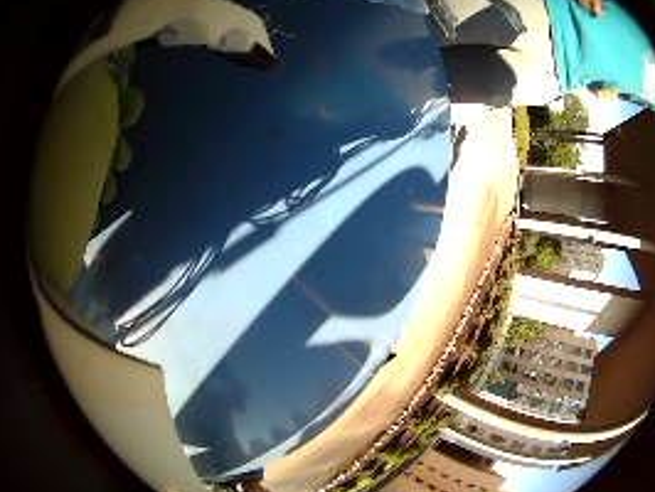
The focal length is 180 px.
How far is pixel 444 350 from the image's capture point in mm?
3143

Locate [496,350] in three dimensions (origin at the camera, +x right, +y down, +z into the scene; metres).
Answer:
(4.715, 3.402, 3.678)

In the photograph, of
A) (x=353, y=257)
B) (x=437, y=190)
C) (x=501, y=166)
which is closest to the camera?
(x=353, y=257)

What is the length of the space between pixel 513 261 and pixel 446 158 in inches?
284.55

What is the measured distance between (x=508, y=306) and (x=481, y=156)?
4738 mm

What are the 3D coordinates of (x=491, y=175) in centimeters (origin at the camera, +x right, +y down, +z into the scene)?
(322.4, -132.0, 259.3)

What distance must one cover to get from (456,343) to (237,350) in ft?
15.808

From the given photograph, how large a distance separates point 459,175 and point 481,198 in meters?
1.158

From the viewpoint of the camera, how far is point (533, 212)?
457.6 centimetres

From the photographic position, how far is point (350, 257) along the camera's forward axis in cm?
16.6

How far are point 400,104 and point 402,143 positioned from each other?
1.74 inches

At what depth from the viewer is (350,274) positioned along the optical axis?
0.564 ft

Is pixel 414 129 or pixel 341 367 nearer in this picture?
pixel 414 129

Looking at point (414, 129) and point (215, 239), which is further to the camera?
point (414, 129)

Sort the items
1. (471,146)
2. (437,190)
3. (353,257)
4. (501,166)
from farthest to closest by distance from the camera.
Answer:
1. (501,166)
2. (471,146)
3. (437,190)
4. (353,257)

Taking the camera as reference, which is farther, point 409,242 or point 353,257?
point 409,242

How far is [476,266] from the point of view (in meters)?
2.971

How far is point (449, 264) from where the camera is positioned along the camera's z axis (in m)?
2.135

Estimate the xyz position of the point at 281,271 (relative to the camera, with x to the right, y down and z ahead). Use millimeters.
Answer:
(-33, 19, 134)

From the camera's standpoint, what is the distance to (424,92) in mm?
163

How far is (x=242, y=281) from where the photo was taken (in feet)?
0.395

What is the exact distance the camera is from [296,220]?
0.130 meters

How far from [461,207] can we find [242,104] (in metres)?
2.715
